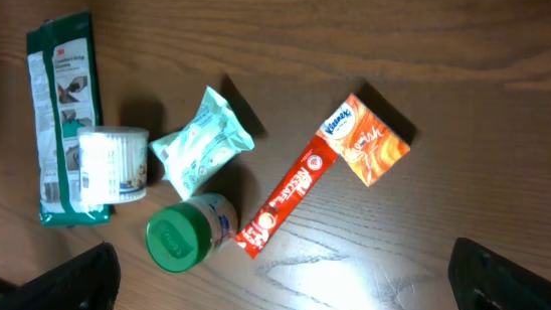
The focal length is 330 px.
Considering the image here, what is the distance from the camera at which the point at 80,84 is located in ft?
1.477

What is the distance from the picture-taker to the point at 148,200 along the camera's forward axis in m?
0.438

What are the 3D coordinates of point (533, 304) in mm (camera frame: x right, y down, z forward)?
(52, 30, 65)

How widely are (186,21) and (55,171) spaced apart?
0.298 m

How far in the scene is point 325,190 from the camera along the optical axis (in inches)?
13.56

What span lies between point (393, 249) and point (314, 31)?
9.19 inches

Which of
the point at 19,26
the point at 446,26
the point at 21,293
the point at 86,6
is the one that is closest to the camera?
the point at 21,293

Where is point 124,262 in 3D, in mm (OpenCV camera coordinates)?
(-216, 153, 466)

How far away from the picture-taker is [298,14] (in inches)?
13.34

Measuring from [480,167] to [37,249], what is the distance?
646mm

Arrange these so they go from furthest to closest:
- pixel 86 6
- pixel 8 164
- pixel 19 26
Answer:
pixel 8 164
pixel 19 26
pixel 86 6

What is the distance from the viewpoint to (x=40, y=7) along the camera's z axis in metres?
0.490

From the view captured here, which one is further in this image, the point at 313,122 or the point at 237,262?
the point at 237,262

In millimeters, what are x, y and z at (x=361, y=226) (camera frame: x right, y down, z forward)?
(88, 73, 332)

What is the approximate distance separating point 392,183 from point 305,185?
8.7 centimetres

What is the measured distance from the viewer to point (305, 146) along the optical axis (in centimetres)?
34.8

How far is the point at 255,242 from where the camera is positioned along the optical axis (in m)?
0.367

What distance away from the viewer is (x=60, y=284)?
73 millimetres

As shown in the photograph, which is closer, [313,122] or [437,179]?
[437,179]

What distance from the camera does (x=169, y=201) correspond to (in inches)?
16.72

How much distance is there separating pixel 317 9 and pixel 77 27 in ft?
1.126

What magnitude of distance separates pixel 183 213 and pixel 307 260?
143mm

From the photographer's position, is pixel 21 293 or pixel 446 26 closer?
pixel 21 293
